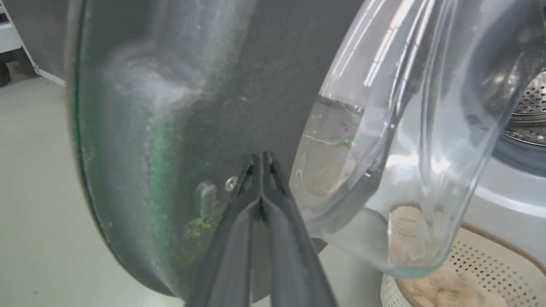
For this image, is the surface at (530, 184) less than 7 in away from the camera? no
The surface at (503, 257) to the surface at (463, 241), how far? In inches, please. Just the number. 3.1
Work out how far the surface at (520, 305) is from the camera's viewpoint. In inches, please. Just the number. 17.9
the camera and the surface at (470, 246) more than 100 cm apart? no
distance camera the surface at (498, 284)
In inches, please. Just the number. 19.7
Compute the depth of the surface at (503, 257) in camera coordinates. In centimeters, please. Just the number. 48.8
